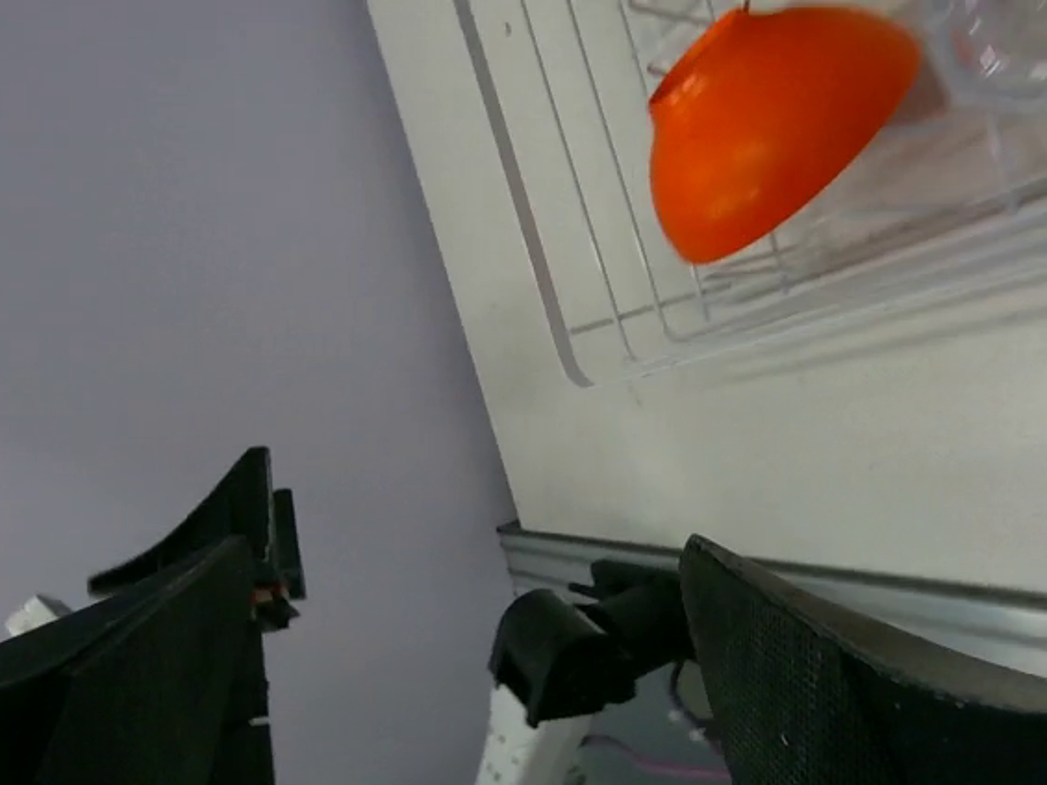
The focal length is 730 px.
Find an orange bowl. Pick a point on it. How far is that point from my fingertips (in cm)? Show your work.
Where the fingertips would meet: at (462, 543), depth ≈ 14.9 cm
Orange bowl: at (781, 93), depth ≈ 26.1 cm
Forward = object depth - fingertip depth = 26.1 - 14.9 = 11.2 cm
Right of the fingertips ≈ 11.4 cm
Down from the fingertips ≈ -14.9 cm
Distance = √(forward² + right² + down²) = √(11.2² + 11.4² + (-14.9)²) = 21.8 cm
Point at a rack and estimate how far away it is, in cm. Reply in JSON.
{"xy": [933, 217], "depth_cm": 30.9}
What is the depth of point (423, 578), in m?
0.818
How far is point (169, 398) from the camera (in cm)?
70.9
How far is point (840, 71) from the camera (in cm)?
25.5
